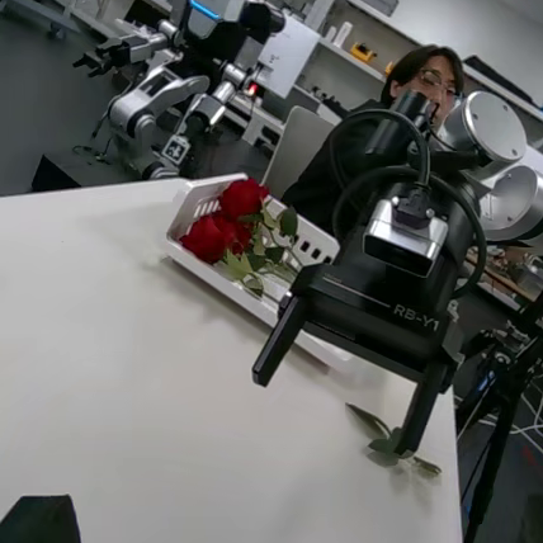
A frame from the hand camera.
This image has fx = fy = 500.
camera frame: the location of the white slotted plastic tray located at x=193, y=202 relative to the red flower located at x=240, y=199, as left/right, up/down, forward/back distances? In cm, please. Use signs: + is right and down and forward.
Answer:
[-6.6, 1.1, -5.8]
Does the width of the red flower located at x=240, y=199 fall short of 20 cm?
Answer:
Yes
